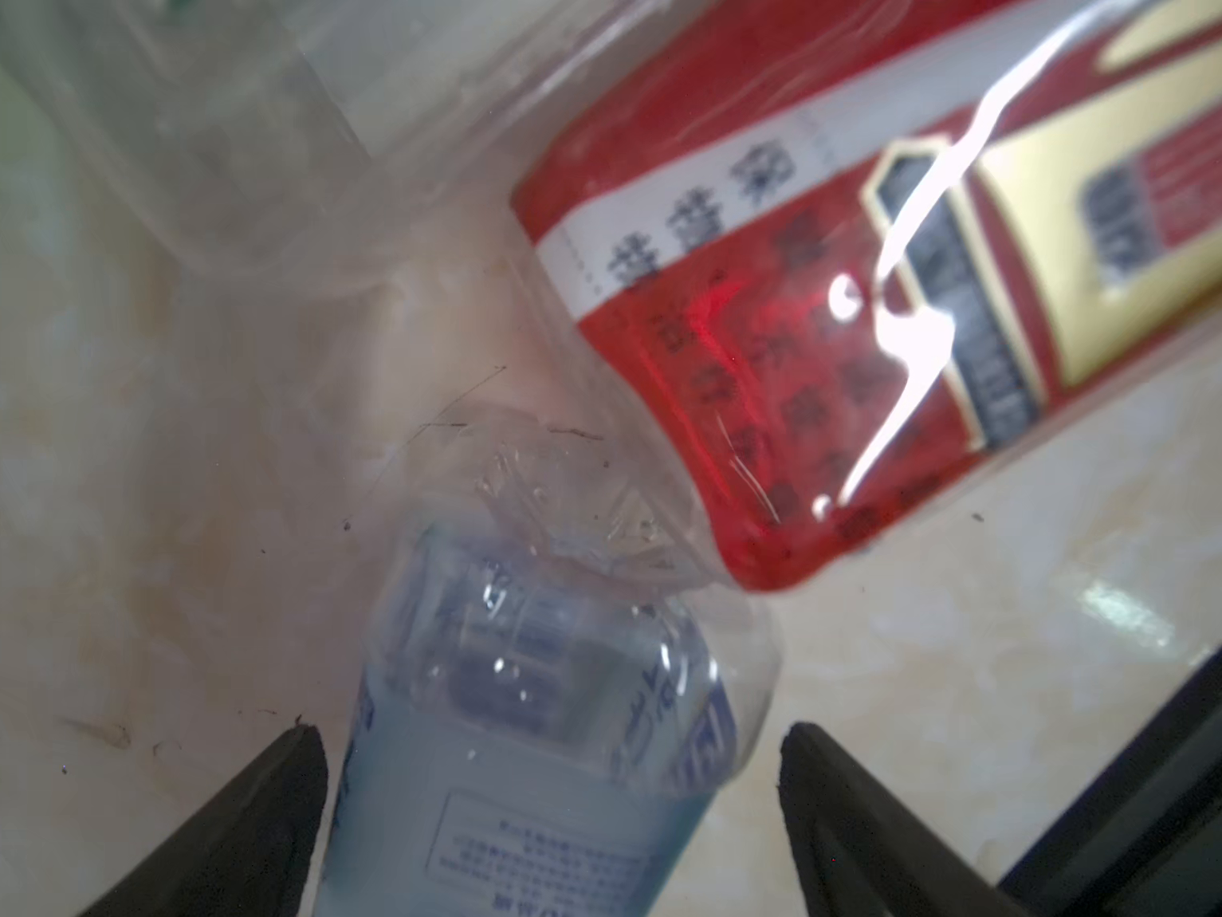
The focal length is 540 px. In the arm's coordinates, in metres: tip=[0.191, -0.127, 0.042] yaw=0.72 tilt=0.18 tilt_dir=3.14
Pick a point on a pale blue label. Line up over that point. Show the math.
Pale blue label: at (517, 812)
Going straight down, the gripper lands at: (541, 764)
Offset right in the picture ≈ -0.001 m
Offset up in the picture ≈ 0.013 m, ignoring height (the point only appears below the landing spot because of the viewpoint)
Picture right, in the arm's axes = (cos(yaw), sin(yaw)) = (cos(0.72), sin(0.72)) = (0.752, 0.659)
Picture up, in the arm's axes = (-sin(yaw), cos(yaw)) = (-0.659, 0.752)
Move = offset right * picture right + offset up * picture up = -0.001 * (0.752, 0.659) + 0.013 * (-0.659, 0.752) = (-0.009, 0.009) m
Target = tip + move = (0.191, -0.127) + (-0.009, 0.009) = (0.182, -0.118) m
Length of the move = sqrt((-0.009)^2 + 0.009^2) = 0.013 m
Lined up before moving (within 0.02 m)? 0.013 < 0.02, so yes
